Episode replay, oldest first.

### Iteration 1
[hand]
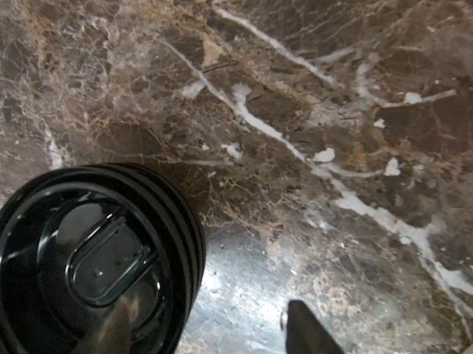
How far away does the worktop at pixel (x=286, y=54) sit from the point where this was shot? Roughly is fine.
17 cm
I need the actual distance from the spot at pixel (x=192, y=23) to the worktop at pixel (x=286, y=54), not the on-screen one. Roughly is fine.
6 cm
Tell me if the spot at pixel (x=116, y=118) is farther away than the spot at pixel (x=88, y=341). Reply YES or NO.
YES
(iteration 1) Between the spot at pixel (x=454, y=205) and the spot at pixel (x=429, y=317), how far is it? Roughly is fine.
6 cm
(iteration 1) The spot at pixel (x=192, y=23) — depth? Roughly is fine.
16 cm

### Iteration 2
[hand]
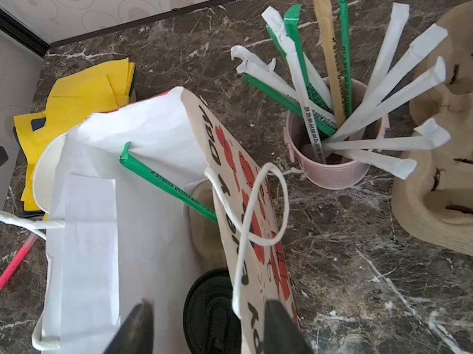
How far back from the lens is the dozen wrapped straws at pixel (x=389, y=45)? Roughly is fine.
26 cm
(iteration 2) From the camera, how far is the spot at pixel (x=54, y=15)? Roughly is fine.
62 cm
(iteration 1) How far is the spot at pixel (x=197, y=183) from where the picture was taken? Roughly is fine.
17 cm
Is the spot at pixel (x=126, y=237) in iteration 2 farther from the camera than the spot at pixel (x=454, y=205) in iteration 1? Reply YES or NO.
YES
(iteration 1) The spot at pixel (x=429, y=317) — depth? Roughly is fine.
19 cm
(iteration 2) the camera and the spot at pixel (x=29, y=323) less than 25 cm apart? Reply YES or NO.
NO
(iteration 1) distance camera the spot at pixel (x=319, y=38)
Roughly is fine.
17 cm
